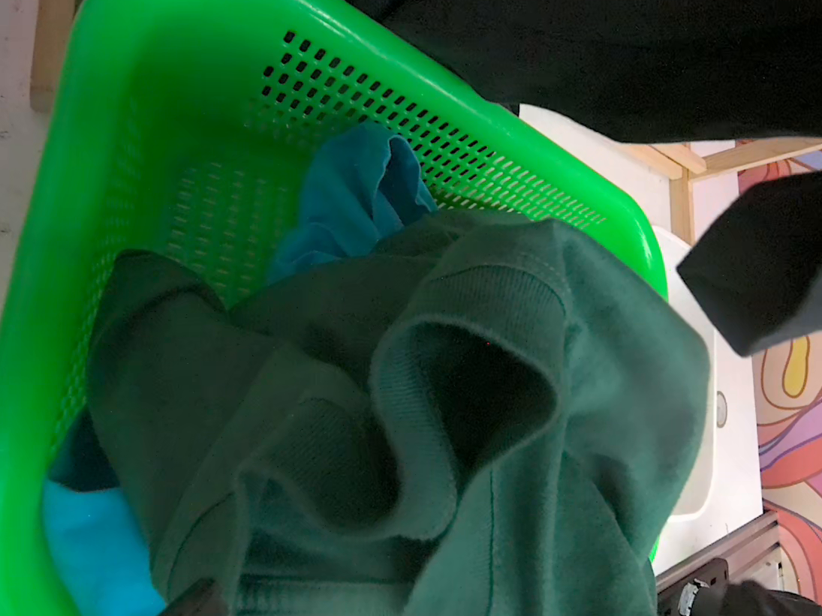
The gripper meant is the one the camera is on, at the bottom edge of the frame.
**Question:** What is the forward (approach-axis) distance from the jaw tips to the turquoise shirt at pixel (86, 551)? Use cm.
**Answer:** 4.6 centimetres

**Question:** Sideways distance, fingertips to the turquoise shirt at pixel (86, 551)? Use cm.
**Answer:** 11.7 centimetres left

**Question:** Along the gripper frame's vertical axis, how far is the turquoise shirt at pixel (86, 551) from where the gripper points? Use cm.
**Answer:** 4.0 centimetres down

